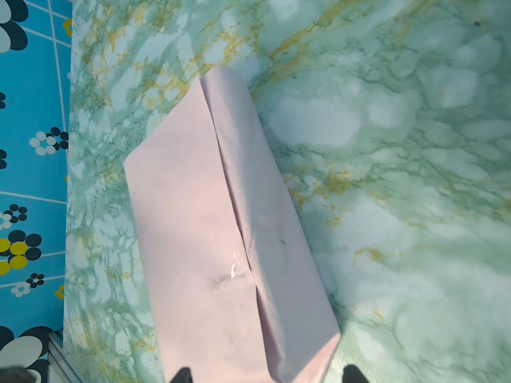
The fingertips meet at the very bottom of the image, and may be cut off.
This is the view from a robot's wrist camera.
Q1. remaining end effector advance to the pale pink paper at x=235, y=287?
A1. Approx. 7.8 cm

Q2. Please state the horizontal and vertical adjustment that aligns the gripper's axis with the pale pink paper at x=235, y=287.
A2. Left 1.9 cm, down 2.4 cm

